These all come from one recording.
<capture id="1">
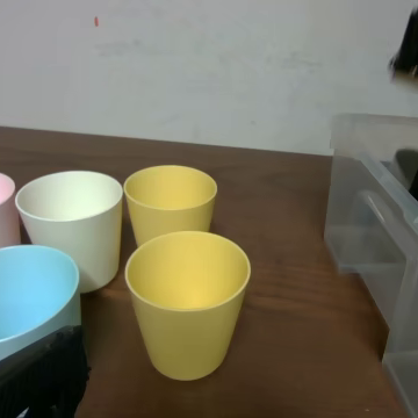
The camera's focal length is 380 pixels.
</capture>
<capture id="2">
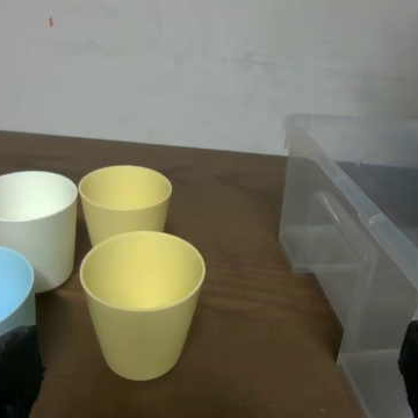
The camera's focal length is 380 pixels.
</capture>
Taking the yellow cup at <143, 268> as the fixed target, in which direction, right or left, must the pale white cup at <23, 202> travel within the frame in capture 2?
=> Right.
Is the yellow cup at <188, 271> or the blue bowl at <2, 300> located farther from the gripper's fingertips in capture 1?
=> The blue bowl.
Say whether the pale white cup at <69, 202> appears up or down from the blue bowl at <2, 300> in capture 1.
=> Up.
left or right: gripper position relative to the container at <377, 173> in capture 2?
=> Left.
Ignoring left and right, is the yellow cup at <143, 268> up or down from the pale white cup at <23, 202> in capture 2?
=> Down.
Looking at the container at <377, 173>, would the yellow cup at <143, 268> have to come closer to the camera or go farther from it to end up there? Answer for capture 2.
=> Farther.
